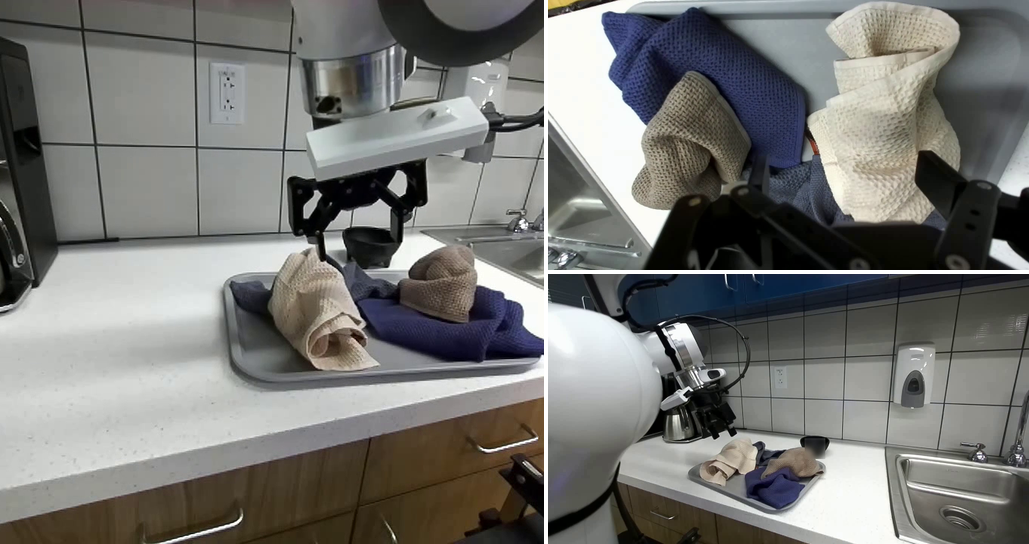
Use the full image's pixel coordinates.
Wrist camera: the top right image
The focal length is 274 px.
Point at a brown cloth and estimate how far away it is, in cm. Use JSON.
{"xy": [687, 142], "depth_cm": 28.2}
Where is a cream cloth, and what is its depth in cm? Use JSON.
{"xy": [883, 138], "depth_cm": 21.7}
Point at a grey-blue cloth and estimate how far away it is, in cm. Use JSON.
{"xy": [790, 183], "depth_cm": 34.2}
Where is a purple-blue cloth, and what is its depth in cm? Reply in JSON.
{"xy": [729, 86], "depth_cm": 27.7}
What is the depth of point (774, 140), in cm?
32.9
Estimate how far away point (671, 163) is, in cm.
27.7
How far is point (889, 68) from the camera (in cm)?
20.5
